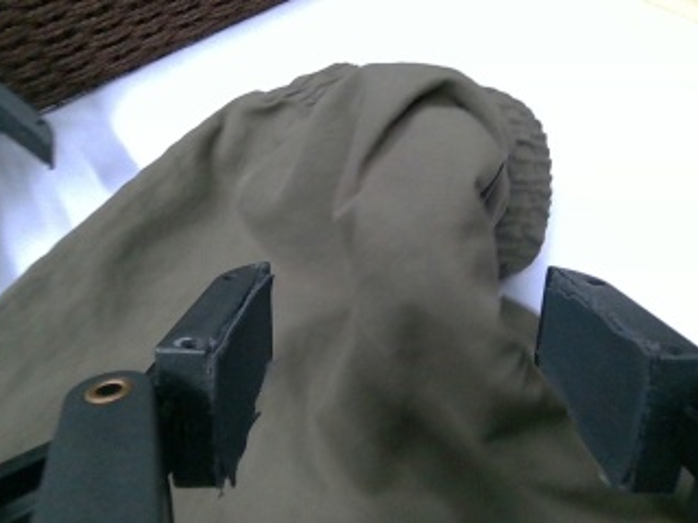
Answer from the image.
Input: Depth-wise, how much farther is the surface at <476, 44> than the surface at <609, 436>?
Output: about 23.4 centimetres
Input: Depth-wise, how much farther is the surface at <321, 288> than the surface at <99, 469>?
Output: about 13.4 centimetres
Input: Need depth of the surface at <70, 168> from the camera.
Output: about 28.6 centimetres
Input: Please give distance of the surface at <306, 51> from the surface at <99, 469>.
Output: about 32.1 centimetres
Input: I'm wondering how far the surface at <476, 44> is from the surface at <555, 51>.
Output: about 4.9 centimetres
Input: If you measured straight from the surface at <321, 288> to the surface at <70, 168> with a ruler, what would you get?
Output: about 19.7 centimetres
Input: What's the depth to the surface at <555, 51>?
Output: about 29.5 centimetres
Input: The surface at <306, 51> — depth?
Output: about 32.6 centimetres
